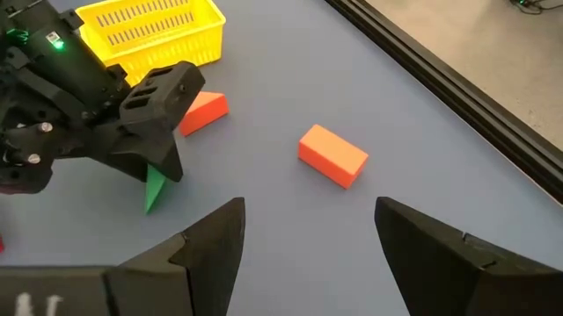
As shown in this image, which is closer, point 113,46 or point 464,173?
point 464,173

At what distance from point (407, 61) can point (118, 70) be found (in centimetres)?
32.5

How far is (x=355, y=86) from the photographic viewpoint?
1.143ft

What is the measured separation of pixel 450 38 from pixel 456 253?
2.144 m

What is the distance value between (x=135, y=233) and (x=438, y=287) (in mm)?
250

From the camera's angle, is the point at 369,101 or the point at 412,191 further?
the point at 369,101

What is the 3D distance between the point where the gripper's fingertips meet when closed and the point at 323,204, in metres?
0.163

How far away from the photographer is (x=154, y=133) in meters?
0.182

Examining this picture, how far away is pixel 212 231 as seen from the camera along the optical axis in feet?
0.246

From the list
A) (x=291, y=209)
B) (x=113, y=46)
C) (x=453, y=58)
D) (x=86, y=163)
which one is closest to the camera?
(x=291, y=209)

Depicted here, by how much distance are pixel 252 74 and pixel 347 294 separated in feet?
0.878

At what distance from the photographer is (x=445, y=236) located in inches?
2.81

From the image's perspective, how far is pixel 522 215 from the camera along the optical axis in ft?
0.856

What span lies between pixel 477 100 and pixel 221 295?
0.346 metres

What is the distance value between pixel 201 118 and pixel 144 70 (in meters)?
0.095

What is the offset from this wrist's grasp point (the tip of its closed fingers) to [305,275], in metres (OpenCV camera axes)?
(0.009, 0.077, 0.126)

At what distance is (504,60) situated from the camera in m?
1.666

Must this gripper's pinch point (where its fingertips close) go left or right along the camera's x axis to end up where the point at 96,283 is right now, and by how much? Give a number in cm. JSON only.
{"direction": "left", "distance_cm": 3.4}

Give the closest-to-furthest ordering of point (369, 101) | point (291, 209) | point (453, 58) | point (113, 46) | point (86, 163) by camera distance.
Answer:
point (291, 209) < point (86, 163) < point (369, 101) < point (113, 46) < point (453, 58)

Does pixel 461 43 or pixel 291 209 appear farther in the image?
pixel 461 43

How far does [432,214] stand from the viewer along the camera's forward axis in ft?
0.859

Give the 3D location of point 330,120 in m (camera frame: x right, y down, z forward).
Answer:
(0.054, -0.044, 0.320)

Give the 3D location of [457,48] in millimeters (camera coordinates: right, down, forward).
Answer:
(1073, -681, 1725)

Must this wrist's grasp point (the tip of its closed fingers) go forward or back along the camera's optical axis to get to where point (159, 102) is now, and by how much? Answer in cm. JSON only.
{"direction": "forward", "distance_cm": 6.2}

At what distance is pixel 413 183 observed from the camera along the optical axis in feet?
0.916

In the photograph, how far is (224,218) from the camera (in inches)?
3.32

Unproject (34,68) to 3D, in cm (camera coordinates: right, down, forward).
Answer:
(-14.8, -5.5, 16.9)
